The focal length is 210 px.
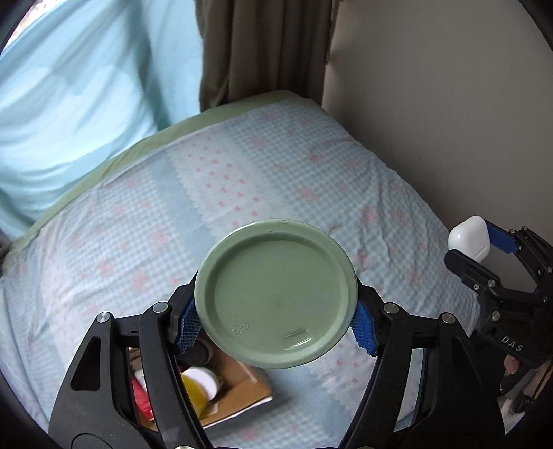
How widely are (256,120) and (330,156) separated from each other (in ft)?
0.815

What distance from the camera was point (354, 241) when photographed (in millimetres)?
454

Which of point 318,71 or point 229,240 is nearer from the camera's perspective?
point 229,240

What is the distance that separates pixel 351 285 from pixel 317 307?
1.8cm

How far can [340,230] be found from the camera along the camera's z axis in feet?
1.523

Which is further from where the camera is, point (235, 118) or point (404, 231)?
point (235, 118)

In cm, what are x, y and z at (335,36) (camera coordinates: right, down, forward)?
(22.3, -65.8, 57.3)

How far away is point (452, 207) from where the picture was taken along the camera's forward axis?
0.553 m

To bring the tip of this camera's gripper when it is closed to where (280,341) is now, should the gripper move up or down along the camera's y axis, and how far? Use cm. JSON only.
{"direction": "down", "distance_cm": 2.2}

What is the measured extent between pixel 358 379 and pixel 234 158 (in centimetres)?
60.2

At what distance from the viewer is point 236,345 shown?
0.079m

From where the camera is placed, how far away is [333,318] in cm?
8.3

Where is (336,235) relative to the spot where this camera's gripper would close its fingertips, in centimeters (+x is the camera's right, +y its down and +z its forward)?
(13.4, 1.7, 33.0)

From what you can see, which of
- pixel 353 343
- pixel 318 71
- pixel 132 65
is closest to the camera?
pixel 353 343

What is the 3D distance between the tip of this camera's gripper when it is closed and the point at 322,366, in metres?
0.344

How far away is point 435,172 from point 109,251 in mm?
988

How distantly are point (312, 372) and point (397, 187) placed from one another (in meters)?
0.515

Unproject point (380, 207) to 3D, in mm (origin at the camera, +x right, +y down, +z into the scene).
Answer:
(264, -12, 492)

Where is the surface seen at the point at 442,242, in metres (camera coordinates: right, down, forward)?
(0.464, 0.086, 0.457)

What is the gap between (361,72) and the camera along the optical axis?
0.599 meters

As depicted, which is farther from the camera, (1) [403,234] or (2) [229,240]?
(1) [403,234]

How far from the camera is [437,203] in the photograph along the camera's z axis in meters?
0.607

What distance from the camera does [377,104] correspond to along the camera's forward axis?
2.071 ft

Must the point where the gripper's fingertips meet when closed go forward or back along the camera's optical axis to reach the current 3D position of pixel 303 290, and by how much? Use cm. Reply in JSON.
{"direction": "back", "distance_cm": 4.4}

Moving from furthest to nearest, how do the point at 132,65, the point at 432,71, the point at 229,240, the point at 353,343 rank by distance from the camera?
the point at 132,65 > the point at 432,71 > the point at 353,343 > the point at 229,240

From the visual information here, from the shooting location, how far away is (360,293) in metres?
0.086

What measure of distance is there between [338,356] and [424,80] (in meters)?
0.762
